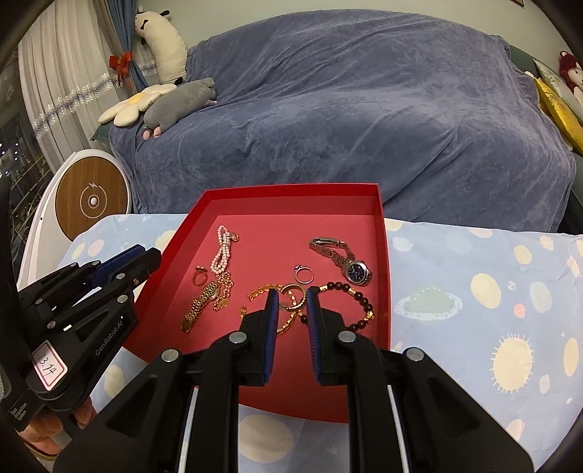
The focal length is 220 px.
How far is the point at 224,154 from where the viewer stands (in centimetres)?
76.6

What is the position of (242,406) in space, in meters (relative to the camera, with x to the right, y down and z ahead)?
(-0.043, 0.149, 0.151)

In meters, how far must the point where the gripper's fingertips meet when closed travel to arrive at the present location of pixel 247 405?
0.115

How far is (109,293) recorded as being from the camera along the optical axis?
96 mm

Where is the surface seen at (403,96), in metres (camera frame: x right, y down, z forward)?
(0.419, -0.521, 0.640)

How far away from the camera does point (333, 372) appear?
0.209ft

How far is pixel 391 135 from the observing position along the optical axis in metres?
0.565

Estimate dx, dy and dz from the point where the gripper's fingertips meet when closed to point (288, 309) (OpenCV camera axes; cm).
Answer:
(-0.4, 3.6, 8.2)

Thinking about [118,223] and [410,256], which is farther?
[118,223]

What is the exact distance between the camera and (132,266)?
0.130m

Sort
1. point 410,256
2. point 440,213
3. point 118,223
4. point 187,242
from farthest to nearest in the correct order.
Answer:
point 440,213, point 118,223, point 187,242, point 410,256

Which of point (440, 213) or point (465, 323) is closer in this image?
point (465, 323)

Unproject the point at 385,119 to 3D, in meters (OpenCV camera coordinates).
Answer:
(0.281, -0.350, 0.562)

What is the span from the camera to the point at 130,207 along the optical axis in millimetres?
1002

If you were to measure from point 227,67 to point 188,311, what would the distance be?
4.549 ft

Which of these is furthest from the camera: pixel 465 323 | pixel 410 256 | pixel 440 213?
pixel 440 213

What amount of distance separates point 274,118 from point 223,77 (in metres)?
0.748

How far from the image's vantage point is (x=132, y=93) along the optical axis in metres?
1.039

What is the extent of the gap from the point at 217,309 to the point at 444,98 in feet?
3.253

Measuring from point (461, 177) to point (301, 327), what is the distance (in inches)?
26.80

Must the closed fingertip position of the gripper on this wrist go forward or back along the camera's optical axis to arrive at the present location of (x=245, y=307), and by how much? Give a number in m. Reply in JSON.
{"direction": "forward", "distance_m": 0.091}

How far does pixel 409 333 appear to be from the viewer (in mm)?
169

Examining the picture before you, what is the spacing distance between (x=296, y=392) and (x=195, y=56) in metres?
1.725

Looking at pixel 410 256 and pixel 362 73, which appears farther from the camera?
pixel 362 73

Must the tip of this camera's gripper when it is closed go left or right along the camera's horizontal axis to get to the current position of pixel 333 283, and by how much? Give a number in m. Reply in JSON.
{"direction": "right", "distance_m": 0.041}

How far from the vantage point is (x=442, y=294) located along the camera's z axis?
0.185 m

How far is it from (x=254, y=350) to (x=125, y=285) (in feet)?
0.315
